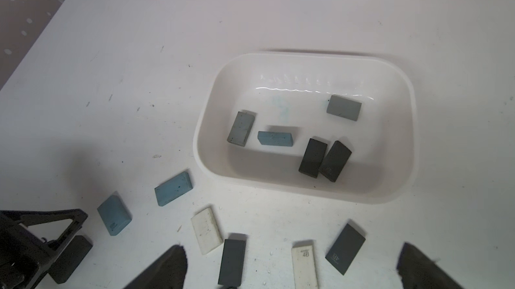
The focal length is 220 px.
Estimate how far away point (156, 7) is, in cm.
45.1
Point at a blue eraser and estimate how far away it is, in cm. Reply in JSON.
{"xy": [178, 185], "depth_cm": 29.4}
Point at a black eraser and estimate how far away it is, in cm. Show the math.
Position in the image: (343, 252)
Edge pixels: (334, 242), (355, 255)
Apparent size = √((355 − 334)² + (255 − 242)²) = 25 px
True size ≈ 2.6 cm
Distance = focal length × true size / apparent size = 220 × 2.6 / 25 = 22.9 cm
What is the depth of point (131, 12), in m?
0.453
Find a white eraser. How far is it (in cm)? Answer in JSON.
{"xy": [204, 222], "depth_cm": 27.3}
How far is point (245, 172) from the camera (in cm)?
30.0
